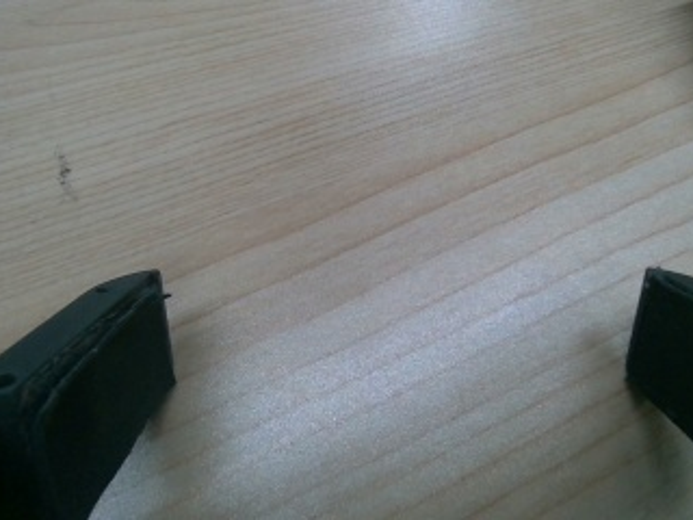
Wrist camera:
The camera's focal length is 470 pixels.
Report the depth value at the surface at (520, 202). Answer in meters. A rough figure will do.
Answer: about 0.11 m
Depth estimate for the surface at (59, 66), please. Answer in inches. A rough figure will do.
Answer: about 5 in
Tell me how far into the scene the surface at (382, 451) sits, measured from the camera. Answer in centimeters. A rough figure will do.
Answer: about 9 cm
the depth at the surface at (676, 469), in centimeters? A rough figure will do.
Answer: about 9 cm
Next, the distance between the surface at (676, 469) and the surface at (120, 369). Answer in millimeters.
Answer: about 99 mm
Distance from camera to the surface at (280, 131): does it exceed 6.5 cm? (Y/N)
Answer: Y
